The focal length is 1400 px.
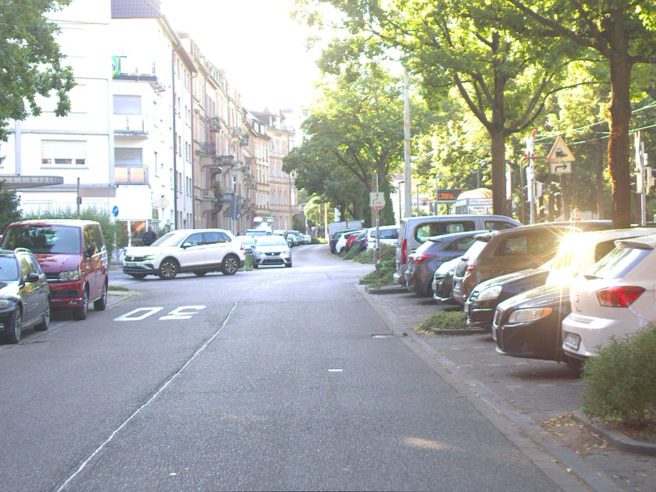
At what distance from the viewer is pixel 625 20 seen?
22.4 meters

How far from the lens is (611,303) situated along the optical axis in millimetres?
11745

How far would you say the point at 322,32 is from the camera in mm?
34889

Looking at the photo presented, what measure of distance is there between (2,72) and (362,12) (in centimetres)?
855

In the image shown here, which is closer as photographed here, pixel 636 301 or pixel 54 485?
pixel 54 485

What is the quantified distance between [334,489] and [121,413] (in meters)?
4.17

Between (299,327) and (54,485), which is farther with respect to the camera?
(299,327)

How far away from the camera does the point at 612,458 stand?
29.9ft

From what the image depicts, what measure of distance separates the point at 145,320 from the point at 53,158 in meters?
47.7

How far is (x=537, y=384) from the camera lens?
46.2 feet

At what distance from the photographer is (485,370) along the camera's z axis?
1578 cm

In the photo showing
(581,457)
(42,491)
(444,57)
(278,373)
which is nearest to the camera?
(42,491)

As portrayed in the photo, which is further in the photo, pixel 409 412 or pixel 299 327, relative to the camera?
pixel 299 327

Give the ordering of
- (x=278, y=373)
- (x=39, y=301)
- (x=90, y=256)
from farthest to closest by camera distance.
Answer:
(x=90, y=256)
(x=39, y=301)
(x=278, y=373)

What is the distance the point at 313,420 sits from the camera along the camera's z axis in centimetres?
1144

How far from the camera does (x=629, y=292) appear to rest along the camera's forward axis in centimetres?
1156

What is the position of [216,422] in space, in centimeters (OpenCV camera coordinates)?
(-89, 140, 1123)

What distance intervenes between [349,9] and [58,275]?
11.7m

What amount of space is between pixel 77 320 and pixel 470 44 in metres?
13.1

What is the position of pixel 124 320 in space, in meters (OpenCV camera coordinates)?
(-3.83, 1.39, 26.35)

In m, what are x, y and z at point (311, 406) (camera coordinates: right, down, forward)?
(-0.14, 1.40, 12.33)

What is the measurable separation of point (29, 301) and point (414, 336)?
6.03 meters

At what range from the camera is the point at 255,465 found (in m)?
9.11
